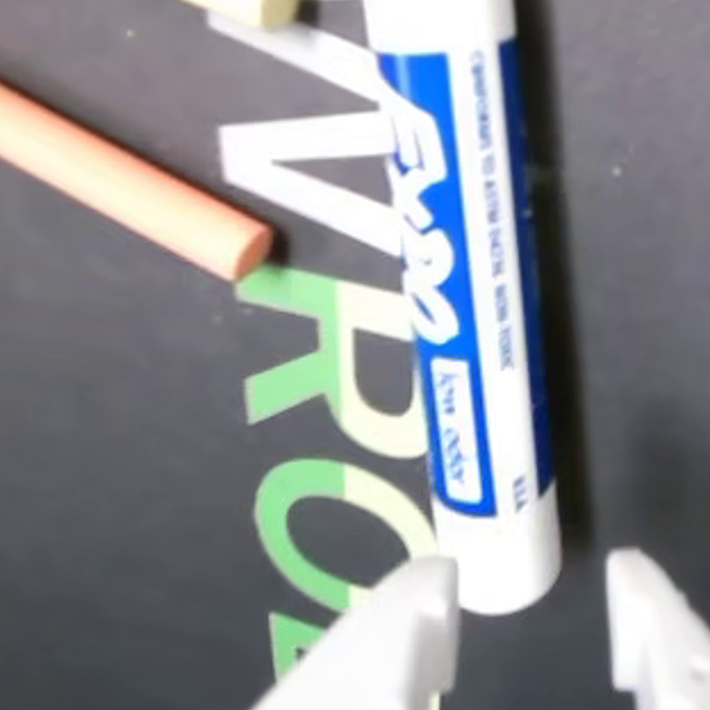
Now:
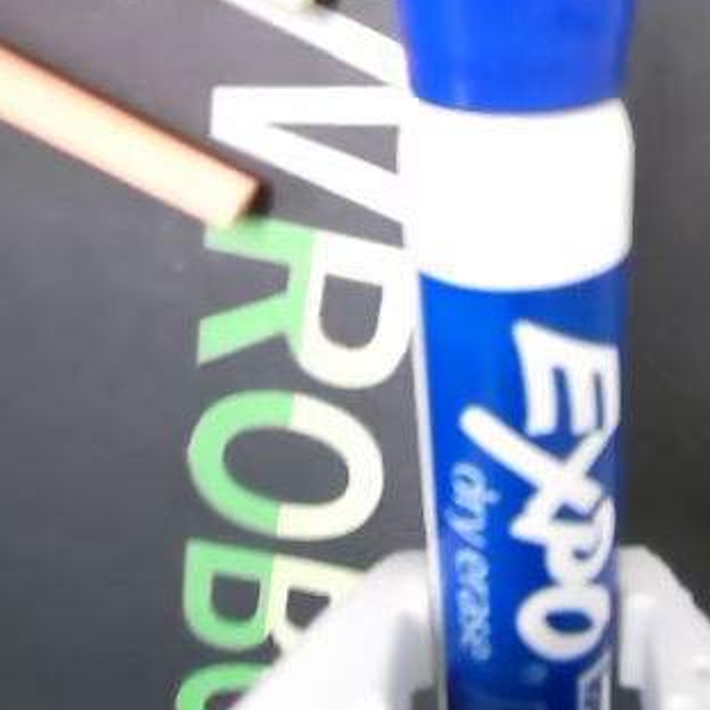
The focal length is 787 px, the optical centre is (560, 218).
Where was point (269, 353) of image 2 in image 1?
[313, 417]
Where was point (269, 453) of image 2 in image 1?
[329, 527]
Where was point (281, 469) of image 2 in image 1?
[343, 545]
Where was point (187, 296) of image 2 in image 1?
[230, 352]
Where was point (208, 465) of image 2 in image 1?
[275, 536]
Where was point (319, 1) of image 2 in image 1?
[300, 18]
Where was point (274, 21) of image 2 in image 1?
[262, 47]
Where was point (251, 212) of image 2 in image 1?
[272, 261]
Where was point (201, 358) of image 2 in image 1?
[251, 420]
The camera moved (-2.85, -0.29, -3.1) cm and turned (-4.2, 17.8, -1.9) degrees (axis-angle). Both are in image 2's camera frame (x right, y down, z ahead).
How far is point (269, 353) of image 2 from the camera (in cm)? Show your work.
Match in image 1: (313, 417)
Lens distortion: small
With the camera's turn undone = (313, 417) rotated by (4.2, -17.8, 1.9) degrees = (5, 370)
Shift in x = 5 - 269 = -264 px
Pixels from centre = 5 - 560 = -555 px
Depth = (focal length × move right - pixels from centre × move ahead) / shift = (787 × (-2.85) - (-555) × (-3.1)) / (-264) = (-2242.95 - 1720.5) / (-264) = -3963.45 / (-264) = 15.0 cm
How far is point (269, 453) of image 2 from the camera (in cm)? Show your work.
Match in image 1: (329, 527)
Lens distortion: small
With the camera's turn undone = (329, 527) rotated by (4.2, -17.8, 1.9) degrees = (26, 492)
Shift in x = 26 - 269 = -243 px
Pixels from centre = 26 - 560 = -534 px
Depth = (focal length × move right - pixels from centre × move ahead) / shift = (787 × (-2.85) - (-534) × (-3.1)) / (-243) = (-2242.95 - 1655.4) / (-243) = -3898.35 / (-243) = 16.0 cm
